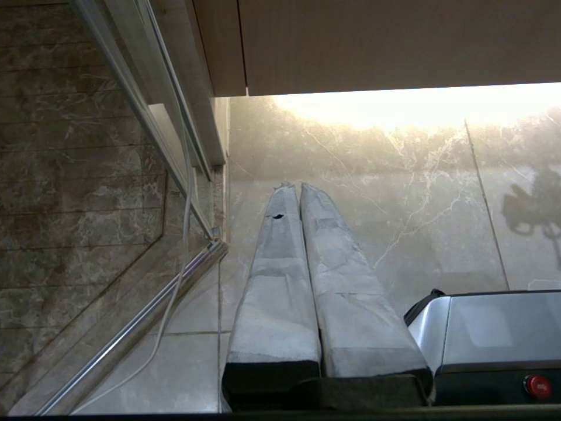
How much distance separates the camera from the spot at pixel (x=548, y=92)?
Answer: 93.8 cm.
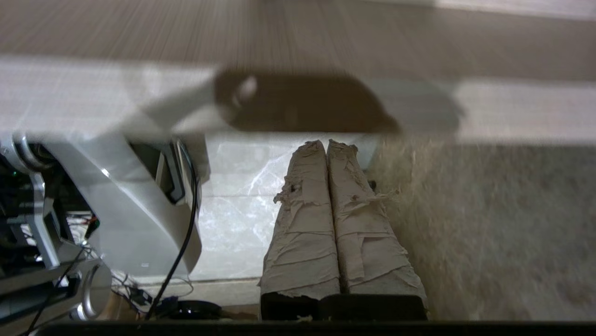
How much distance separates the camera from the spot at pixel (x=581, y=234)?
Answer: 29.0 cm.
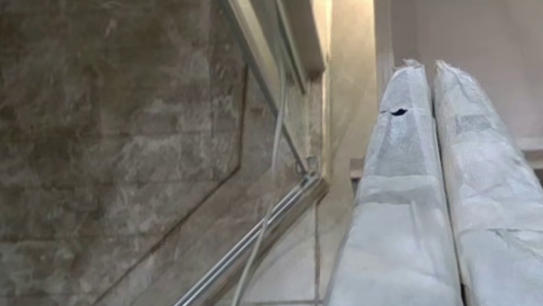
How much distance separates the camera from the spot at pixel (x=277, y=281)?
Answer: 85.6 cm.
